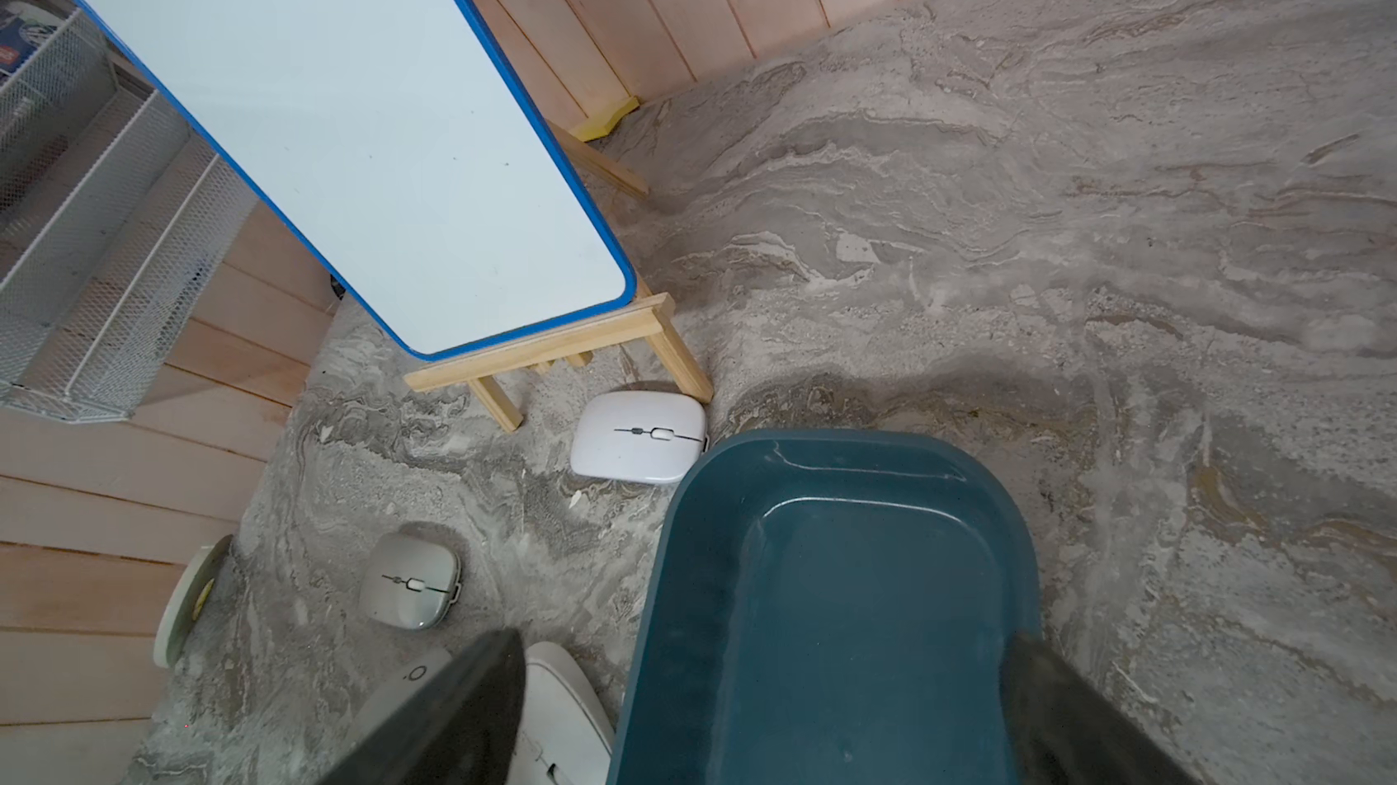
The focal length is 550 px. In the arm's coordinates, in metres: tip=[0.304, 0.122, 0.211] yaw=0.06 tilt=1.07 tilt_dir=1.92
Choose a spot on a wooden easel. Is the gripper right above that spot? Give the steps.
Wooden easel: pixel (640, 320)
Going straight down, the gripper lands at: (969, 683)
Error right in the picture ≈ -0.138 m
Error up in the picture ≈ 0.168 m
Picture right, in the arm's axes = (cos(yaw), sin(yaw)) = (cos(0.06), sin(0.06)) = (0.998, 0.060)
Picture up, in the arm's axes = (-sin(yaw), cos(yaw)) = (-0.060, 0.998)
Move = error right × picture right + error up × picture up = -0.138 × (0.998, 0.060) + 0.168 × (-0.060, 0.998) = (-0.148, 0.159) m
New position = tip + move = (0.304, 0.122) + (-0.148, 0.159) = (0.156, 0.281) m
Distance to move = √((-0.148)² + 0.159²) = 0.217 m
Lined up (within 0.02 m)? 0.217 ≥ 0.02, so no
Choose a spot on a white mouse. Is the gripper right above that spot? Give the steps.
White mouse: pixel (409, 578)
Going straight down, the gripper lands at: (969, 683)
Error right in the picture ≈ -0.397 m
Error up in the picture ≈ 0.063 m
Picture right, in the arm's axes = (cos(yaw), sin(yaw)) = (cos(0.06), sin(0.06)) = (0.998, 0.060)
Picture up, in the arm's axes = (-sin(yaw), cos(yaw)) = (-0.060, 0.998)
Move = error right × picture right + error up × picture up = -0.397 × (0.998, 0.060) + 0.063 × (-0.060, 0.998) = (-0.400, 0.039) m
New position = tip + move = (0.304, 0.122) + (-0.400, 0.039) = (-0.096, 0.161) m
Distance to move = √((-0.400)² + 0.039²) = 0.402 m
Lined up (within 0.02 m)? 0.402 ≥ 0.02, so no
